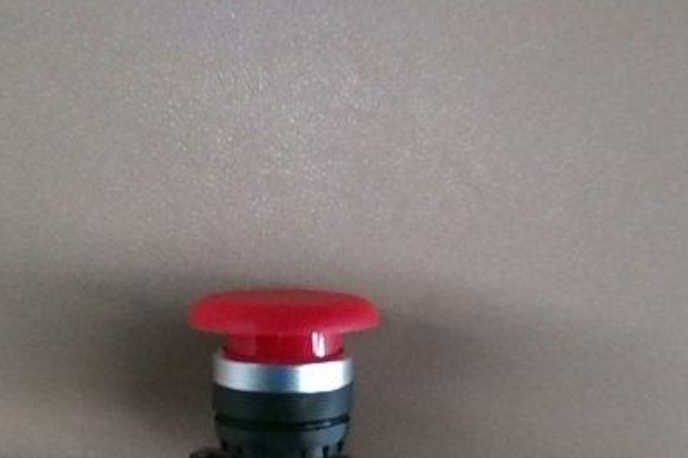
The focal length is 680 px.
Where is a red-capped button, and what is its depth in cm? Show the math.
Position in the image: (271, 325)
Opposite edges: (193, 327), (372, 327)
Span in the image = 372 - 193 = 179 px
Real span ≈ 3.5 cm
Distance from the camera = focal length · real span / span in the image = 680 · 3.5 / 179 = 13.3 cm
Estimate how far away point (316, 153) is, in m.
0.148
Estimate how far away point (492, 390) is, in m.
0.156
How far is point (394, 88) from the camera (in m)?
0.146
